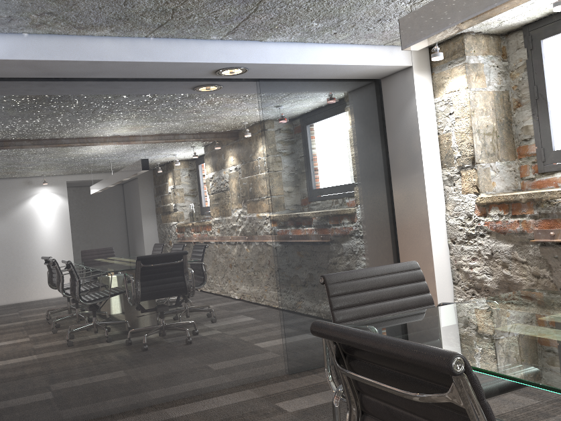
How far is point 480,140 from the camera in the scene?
393cm

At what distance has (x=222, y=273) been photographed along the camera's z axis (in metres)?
3.87

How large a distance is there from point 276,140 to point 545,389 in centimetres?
304

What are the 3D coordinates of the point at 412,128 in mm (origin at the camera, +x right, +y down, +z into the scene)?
(923, -576, 4193)

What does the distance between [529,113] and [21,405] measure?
3600mm

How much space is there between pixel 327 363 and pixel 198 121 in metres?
2.08

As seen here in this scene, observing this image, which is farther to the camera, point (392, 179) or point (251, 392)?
point (392, 179)

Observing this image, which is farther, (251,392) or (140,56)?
(251,392)

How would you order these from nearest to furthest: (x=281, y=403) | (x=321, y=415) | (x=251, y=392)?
(x=321, y=415)
(x=281, y=403)
(x=251, y=392)

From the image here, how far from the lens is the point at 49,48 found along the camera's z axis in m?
3.06

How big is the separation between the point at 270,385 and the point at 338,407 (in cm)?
245

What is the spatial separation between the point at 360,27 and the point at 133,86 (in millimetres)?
1436

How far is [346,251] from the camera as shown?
427cm

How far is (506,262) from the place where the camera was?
3747 millimetres

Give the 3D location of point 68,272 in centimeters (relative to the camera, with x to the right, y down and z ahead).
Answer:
(-124, 36, 344)

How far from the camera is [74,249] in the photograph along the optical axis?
3464mm

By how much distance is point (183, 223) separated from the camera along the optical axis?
12.4ft

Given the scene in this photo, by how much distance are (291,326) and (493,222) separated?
1471mm

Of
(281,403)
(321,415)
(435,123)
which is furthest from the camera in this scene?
(435,123)

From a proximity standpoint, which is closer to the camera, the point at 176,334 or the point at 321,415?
the point at 321,415

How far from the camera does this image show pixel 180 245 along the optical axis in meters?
3.75

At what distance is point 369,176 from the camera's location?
4.39 metres

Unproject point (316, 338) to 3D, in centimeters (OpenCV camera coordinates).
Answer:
(25, 89, 413)
